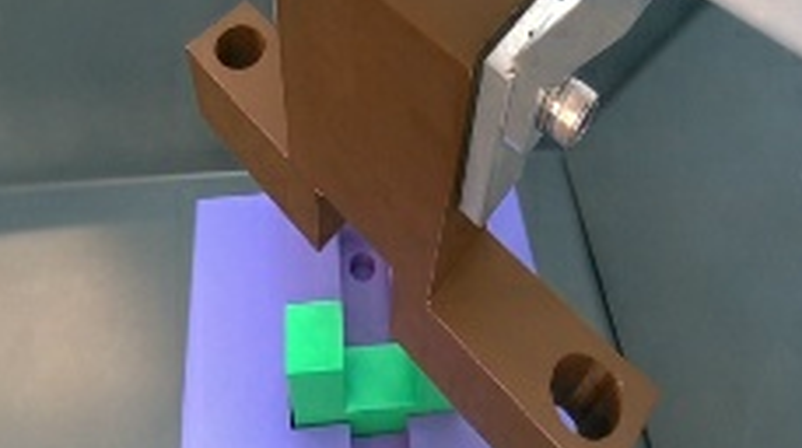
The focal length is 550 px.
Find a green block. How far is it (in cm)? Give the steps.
Pixel: (313, 334)
Endpoints: (290, 364), (342, 362)
Size in pixels = √((342 − 290)² + (364 − 362)²) = 52 px
True size ≈ 2.7 cm
Depth = focal length × true size / size in pixels = 550 × 2.7 / 52 = 28.6 cm
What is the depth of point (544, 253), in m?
0.440
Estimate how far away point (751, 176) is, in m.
0.355
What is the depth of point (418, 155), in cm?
12.9
